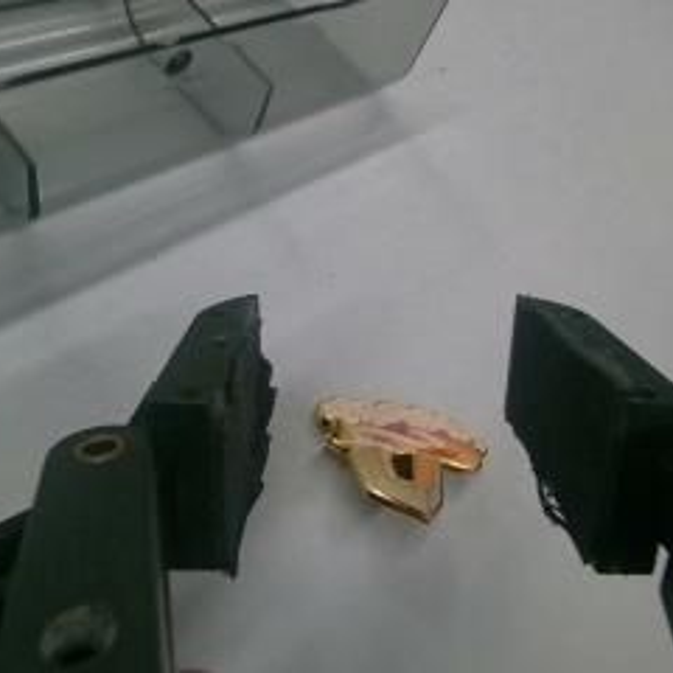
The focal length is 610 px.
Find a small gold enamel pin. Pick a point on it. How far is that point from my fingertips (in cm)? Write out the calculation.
Where the fingertips would meet: pixel (379, 347), depth ≈ 11.2 cm
Small gold enamel pin: pixel (396, 441), depth ≈ 12.8 cm
Ahead = object depth − fingertip depth = 12.8 − 11.2 = 1.6 cm
Right of the fingertips ≈ 0.5 cm
Down from the fingertips ≈ 2.0 cm
Total distance = √(ahead² + right² + down²) = √(1.6² + 0.5² + 2.0²) = 2.6 cm
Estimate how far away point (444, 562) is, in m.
0.127
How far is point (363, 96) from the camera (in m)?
0.194
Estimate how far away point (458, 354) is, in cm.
15.5
